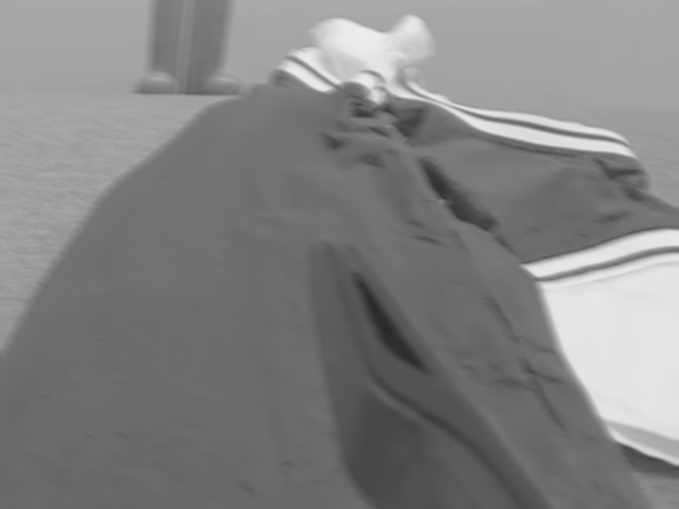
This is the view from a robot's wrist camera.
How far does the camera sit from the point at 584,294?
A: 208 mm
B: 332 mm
B
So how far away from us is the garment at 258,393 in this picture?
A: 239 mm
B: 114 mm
A
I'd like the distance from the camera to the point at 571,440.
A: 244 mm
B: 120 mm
A
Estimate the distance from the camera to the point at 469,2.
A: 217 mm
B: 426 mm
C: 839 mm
C
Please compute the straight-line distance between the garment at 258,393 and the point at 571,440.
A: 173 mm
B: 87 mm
B
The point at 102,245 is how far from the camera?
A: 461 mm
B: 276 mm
B
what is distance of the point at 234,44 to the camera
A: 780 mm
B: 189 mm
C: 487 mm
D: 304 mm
A
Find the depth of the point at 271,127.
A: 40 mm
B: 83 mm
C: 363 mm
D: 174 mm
C
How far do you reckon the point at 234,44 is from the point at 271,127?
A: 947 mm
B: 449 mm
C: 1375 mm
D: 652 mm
B
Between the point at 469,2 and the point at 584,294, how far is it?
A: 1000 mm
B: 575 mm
B
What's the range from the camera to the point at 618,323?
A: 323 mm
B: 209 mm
A
